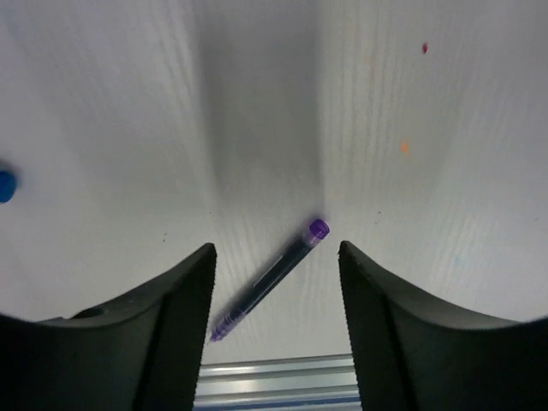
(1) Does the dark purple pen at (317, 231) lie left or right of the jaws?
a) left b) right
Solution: b)
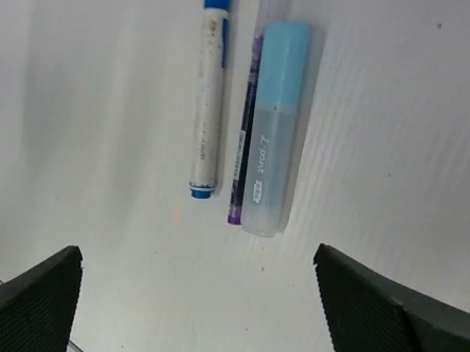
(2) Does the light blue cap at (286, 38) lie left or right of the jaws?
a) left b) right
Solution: b)
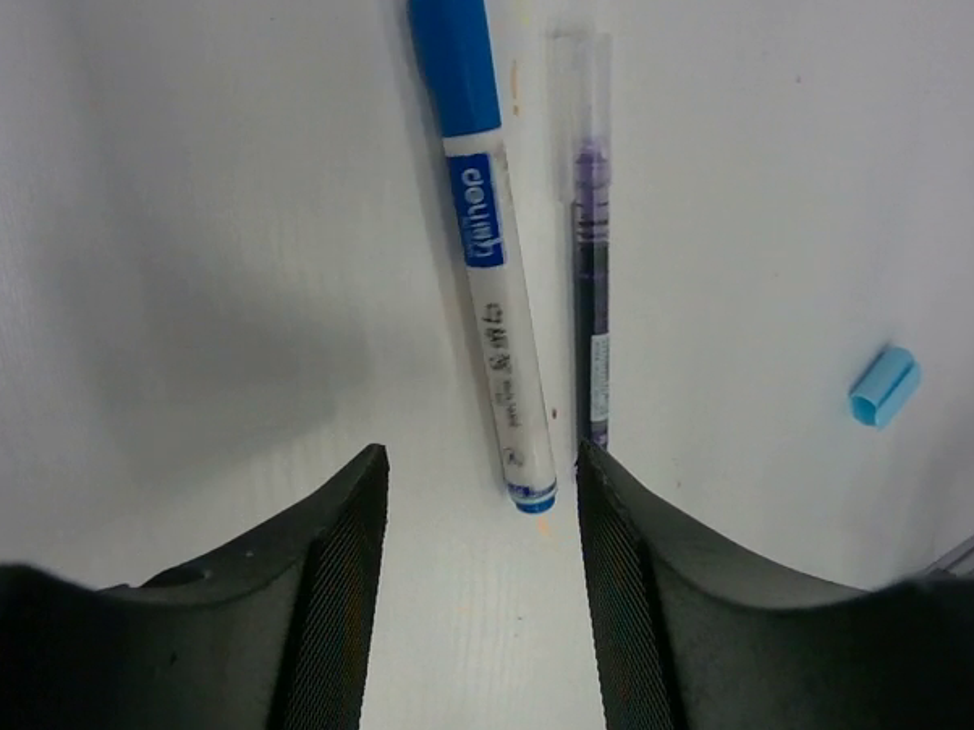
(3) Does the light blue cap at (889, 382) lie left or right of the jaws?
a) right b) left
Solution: a)
